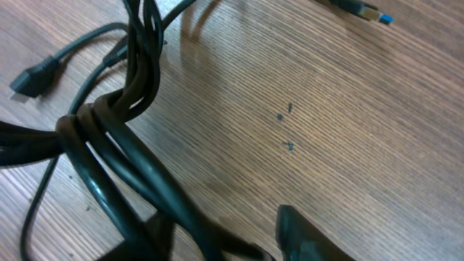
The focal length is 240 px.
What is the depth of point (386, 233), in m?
0.158
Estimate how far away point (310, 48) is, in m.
0.167
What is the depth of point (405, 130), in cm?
15.4
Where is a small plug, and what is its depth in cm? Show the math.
Pixel: (32, 82)
Opposite edges: (28, 68), (41, 92)
Size in the image = √((41 − 28)² + (92 − 68)²) = 27 px
Actual size ≈ 2.4 cm
Distance = focal length × actual size / size in the image = 240 × 2.4 / 27 = 21.3 cm
